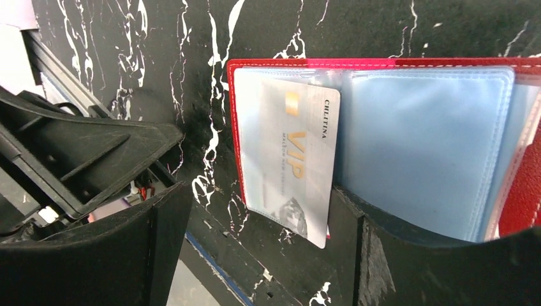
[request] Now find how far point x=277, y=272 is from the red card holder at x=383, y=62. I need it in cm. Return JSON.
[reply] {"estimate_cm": 17.3}
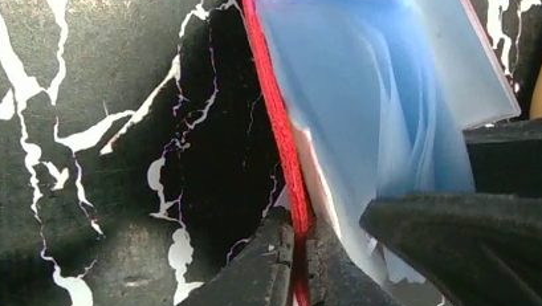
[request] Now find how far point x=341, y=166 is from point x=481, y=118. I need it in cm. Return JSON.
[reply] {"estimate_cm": 5.9}
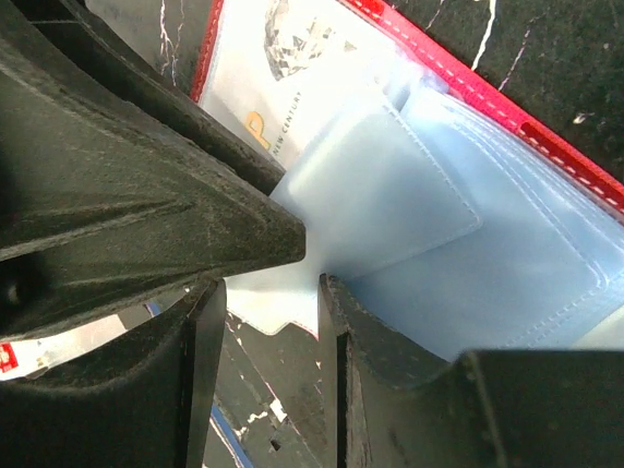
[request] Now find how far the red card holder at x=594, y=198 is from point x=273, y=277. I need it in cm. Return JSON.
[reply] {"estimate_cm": 9.4}
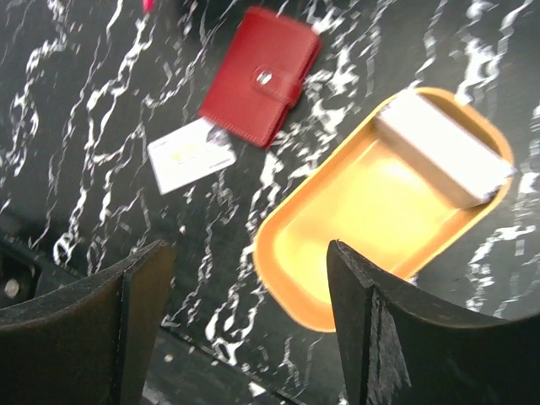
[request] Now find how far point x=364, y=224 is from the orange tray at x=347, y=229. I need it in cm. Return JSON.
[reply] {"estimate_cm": 1.4}
